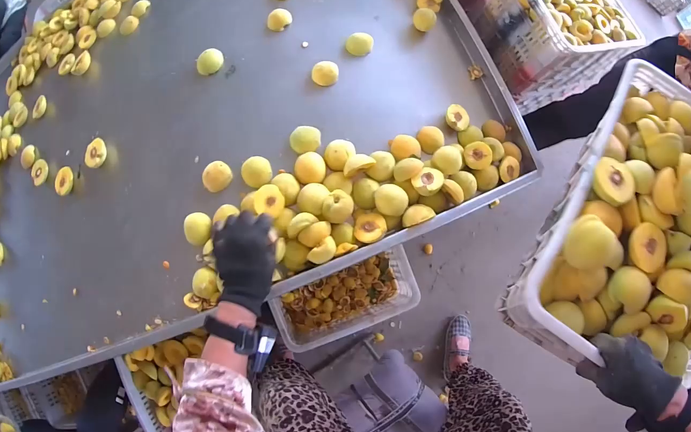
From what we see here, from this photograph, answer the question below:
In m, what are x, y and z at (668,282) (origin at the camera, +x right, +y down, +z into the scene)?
(0.410, 0.097, 0.267)

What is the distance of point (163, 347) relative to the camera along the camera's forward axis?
0.724 metres

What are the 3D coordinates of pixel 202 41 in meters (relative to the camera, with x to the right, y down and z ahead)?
(-0.397, -0.436, 0.720)

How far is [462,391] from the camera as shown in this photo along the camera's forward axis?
78.3cm

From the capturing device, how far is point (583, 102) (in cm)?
78.4

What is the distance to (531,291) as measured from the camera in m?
0.323

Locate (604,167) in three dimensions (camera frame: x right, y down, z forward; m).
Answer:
(0.335, -0.062, 0.332)

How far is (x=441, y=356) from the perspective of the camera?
3.481 feet

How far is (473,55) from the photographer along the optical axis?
762 mm

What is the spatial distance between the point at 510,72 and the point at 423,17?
0.347 meters

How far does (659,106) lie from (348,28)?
76.2 centimetres

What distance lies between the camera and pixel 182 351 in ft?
2.391

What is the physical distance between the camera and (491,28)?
842mm

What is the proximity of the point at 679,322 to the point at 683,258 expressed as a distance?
0.303ft

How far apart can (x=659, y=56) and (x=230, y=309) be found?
1099 mm

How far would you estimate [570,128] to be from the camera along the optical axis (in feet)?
2.721

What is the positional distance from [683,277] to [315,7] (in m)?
0.984

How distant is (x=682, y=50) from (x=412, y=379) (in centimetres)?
113.3
